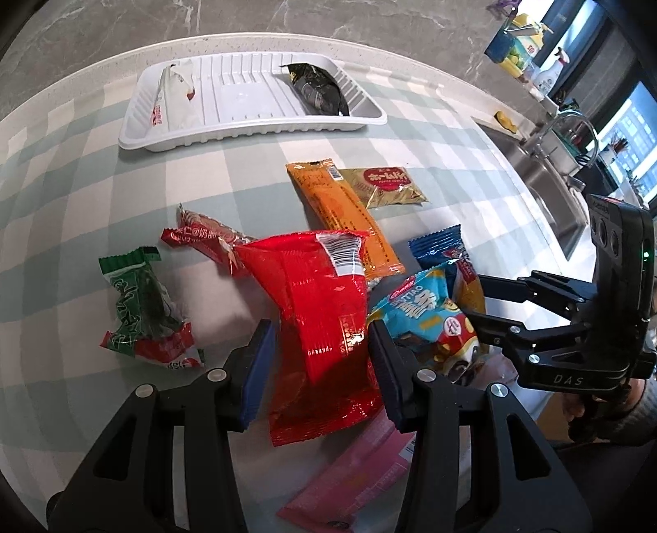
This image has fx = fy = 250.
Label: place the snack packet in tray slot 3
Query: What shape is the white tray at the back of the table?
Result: Rectangular with rounded corners
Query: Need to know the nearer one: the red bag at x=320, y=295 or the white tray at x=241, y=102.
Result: The red bag
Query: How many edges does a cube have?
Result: A cube has twelve edges.
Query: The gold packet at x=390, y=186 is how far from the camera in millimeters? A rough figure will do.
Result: Approx. 208 millimetres
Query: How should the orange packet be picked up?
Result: Grip it gently around the middle so the wrapper doesn't tear and the contents aren't crushed.
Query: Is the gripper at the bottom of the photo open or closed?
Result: The gripper is open, with a wide gap between its two jaws.
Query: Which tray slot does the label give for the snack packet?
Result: Slot 3
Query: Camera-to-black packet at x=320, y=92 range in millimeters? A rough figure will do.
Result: Approx. 237 millimetres
